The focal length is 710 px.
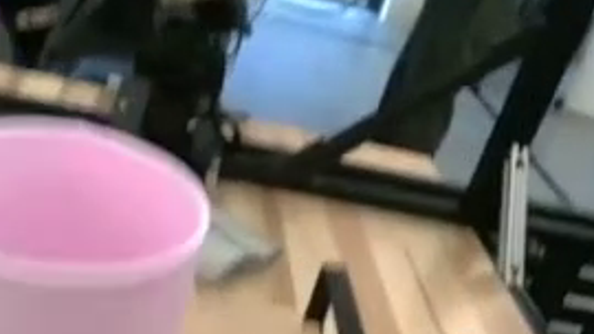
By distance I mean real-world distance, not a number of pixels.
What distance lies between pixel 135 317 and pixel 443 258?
0.61 meters

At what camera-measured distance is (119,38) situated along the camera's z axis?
0.49m

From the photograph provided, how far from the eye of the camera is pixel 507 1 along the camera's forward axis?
249.2 cm

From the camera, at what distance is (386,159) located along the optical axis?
94.6 cm

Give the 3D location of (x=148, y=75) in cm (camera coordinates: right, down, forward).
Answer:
(-15.2, -9.1, 73.1)

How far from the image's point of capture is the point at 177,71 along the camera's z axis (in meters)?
0.72

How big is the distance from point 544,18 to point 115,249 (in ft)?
2.03

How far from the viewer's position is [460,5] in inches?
97.79

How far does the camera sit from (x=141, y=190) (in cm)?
24.0

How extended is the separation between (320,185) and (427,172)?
0.20 metres

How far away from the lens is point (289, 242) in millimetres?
696

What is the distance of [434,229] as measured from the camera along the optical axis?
2.711ft

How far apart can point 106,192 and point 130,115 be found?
1.768ft

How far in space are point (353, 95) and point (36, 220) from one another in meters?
3.56

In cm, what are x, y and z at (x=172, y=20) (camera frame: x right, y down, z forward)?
(-8.8, -10.1, 51.2)

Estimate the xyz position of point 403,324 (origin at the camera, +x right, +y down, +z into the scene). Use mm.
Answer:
(94, 140, 629)

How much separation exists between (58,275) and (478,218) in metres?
0.73

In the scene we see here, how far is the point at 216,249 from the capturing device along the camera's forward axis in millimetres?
621
